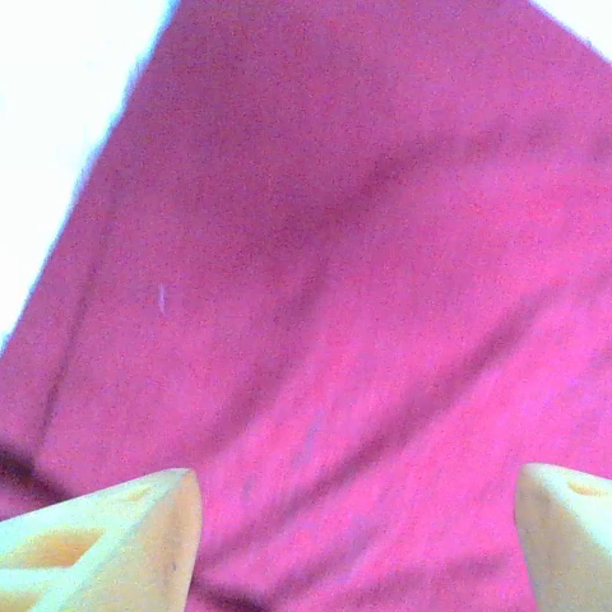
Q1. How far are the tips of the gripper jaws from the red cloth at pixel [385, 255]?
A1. 4.8 inches

